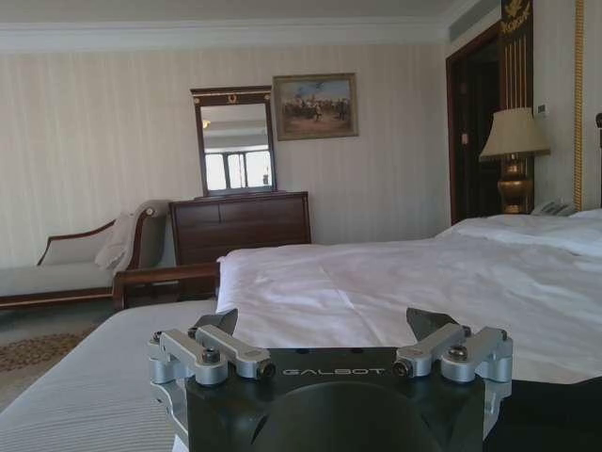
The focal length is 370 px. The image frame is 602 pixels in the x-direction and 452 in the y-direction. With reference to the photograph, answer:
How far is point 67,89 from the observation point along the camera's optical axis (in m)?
3.30

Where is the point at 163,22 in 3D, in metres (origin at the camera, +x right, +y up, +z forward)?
(-1.252, 1.868, 3.290)

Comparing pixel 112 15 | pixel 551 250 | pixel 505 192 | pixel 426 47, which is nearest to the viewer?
pixel 551 250

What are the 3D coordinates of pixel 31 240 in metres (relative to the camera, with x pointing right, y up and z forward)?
(-2.480, -0.088, 3.354)

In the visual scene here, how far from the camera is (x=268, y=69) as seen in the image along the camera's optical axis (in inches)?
138.31

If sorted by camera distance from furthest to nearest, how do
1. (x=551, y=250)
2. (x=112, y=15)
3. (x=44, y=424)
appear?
(x=112, y=15) → (x=551, y=250) → (x=44, y=424)

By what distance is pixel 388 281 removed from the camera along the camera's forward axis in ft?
3.20

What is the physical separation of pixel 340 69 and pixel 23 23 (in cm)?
278.7

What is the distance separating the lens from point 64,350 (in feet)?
7.52

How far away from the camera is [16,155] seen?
328.3 centimetres

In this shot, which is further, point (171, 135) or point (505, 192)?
point (171, 135)

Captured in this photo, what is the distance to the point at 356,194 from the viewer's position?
3725 mm

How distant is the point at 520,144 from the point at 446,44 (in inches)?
73.13

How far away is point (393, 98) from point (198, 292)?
8.633 feet

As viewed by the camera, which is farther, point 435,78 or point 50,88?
point 435,78

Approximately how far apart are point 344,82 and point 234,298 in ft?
10.31

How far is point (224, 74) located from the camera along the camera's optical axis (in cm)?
346.5

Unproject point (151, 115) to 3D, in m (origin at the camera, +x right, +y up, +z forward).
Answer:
(-1.397, 1.068, 3.410)

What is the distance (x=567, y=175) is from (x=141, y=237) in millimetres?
2991

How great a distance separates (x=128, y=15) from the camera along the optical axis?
123.11 inches

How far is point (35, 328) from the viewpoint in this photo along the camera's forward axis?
2742mm

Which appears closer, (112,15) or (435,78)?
(112,15)

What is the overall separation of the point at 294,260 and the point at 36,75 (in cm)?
335.8
